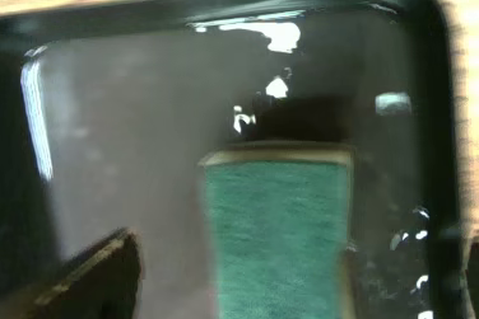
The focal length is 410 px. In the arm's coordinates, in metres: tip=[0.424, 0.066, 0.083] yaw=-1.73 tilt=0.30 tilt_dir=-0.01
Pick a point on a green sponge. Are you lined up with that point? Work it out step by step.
Green sponge: pixel (278, 186)
Going straight down, the gripper lands at: (309, 174)
Error right in the image ~ -0.011 m
Error up in the image ~ -0.005 m
Image right, in the arm's axes = (cos(yaw), sin(yaw)) = (cos(-1.73), sin(-1.73)) = (-0.159, -0.987)
Image up, in the arm's axes = (-sin(yaw), cos(yaw)) = (0.987, -0.159)
Move = error right * image right + error up * image up = -0.011 * (-0.159, -0.987) + (-0.005) * (0.987, -0.159) = (-0.003, 0.012) m
Target = tip + move = (0.424, 0.066) + (-0.003, 0.012) = (0.421, 0.078) m
Distance to move = sqrt((-0.003)**2 + 0.012**2) = 0.012 m
Lined up (within 0.02 m)? 0.012 < 0.02, so yes
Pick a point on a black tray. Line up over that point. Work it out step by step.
Black tray: pixel (94, 94)
Going straight down, the gripper lands at: (309, 174)
Error right in the image ~ -0.098 m
Error up in the image ~ 0.026 m
Image right, in the arm's axes = (cos(yaw), sin(yaw)) = (cos(-1.73), sin(-1.73)) = (-0.159, -0.987)
Image up, in the arm's axes = (-sin(yaw), cos(yaw)) = (0.987, -0.159)
Move = error right * image right + error up * image up = -0.098 * (-0.159, -0.987) + 0.026 * (0.987, -0.159) = (0.041, 0.093) m
Target = tip + move = (0.424, 0.066) + (0.041, 0.093) = (0.465, 0.159) m
Distance to move = sqrt(0.041**2 + 0.093**2) = 0.102 m
Lined up already (within 0.02 m)? 0.102 >= 0.02, so no
